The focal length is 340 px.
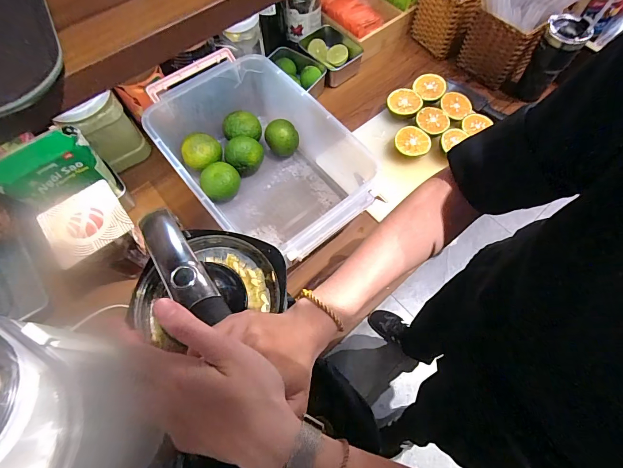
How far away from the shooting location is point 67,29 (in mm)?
371

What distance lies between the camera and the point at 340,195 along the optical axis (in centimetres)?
65.4

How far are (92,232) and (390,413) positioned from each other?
3.612 ft

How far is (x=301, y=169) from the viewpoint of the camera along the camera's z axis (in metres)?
0.683

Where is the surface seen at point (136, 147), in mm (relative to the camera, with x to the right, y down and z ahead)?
(-342, -169, 673)

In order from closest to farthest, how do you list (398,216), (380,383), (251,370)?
(251,370) → (398,216) → (380,383)

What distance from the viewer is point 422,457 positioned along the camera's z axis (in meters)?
1.063

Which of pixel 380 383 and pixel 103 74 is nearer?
pixel 103 74

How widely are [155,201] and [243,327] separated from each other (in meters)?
0.498

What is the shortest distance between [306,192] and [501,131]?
0.416m

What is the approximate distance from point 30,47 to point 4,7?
0.259 feet

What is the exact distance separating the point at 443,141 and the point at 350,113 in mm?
215

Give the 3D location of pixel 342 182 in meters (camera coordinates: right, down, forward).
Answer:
(0.063, -0.105, 0.680)

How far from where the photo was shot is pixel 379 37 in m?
0.767

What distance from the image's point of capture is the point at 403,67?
0.787 meters

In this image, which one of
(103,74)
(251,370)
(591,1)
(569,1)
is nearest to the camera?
(251,370)

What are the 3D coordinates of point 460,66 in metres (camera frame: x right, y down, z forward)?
(0.356, -0.399, 0.789)

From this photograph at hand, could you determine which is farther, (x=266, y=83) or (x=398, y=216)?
(x=266, y=83)

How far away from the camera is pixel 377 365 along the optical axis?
49.68 inches

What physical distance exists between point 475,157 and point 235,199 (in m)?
0.464

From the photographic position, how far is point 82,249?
0.458m

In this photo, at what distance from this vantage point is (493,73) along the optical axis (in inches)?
28.91
